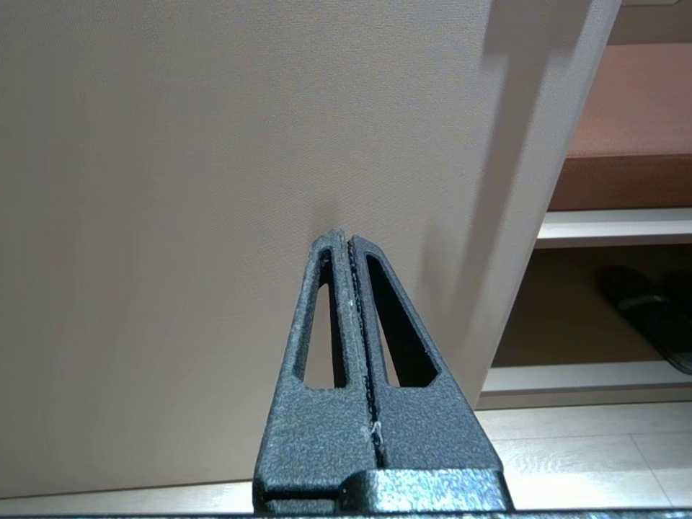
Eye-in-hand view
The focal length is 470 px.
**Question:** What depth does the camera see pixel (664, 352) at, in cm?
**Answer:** 93.8 cm.

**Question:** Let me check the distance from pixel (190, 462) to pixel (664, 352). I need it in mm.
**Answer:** Approximately 885 mm.

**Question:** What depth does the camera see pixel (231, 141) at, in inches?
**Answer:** It's 15.9 in away.

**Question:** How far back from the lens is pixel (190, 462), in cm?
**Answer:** Looks like 73.3 cm.

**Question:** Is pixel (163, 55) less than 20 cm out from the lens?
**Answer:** no

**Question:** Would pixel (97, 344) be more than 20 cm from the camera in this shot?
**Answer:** yes

